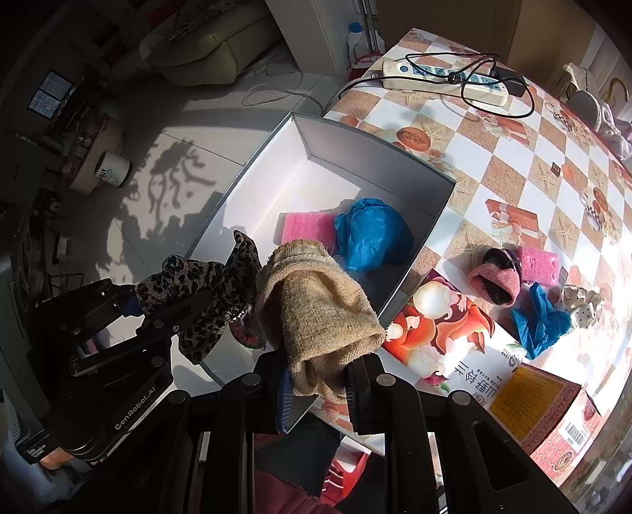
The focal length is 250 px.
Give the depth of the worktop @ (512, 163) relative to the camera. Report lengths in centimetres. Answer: about 26.7 cm
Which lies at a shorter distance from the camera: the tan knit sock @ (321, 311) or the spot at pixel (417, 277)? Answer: the tan knit sock @ (321, 311)
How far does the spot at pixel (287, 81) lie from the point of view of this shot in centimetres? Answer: about 113.7 cm
